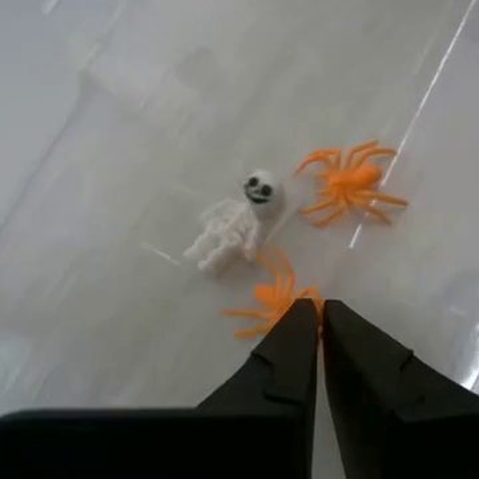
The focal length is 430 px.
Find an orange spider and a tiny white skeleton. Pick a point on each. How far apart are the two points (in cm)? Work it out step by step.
Orange spider: pixel (349, 181), depth: about 12.6 cm
Tiny white skeleton: pixel (237, 220), depth: about 11.9 cm
Difference across the image: about 3.4 cm
Depth difference = 12.6 - 11.9 = 0.7 cm
Distance = sqrt(difference across the image^2 + depth difference^2) = sqrt(3.4^2 + 0.7^2) = 3.5 cm
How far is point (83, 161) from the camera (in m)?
0.151
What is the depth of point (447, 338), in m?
0.111
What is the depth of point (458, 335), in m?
0.110
